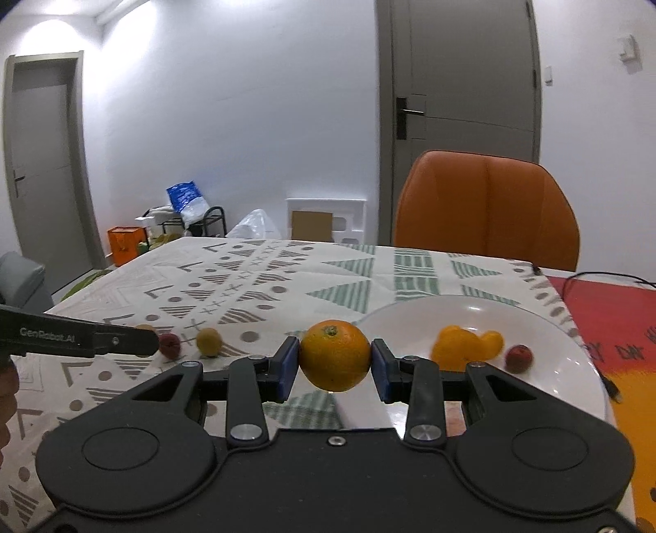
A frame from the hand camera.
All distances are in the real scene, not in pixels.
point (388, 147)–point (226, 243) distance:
1.25 metres.
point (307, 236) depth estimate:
1.77 metres.
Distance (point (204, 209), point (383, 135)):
1.20 metres.
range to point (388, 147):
1.52 metres.
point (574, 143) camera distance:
0.93 metres.
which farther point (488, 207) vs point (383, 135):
Point (383, 135).
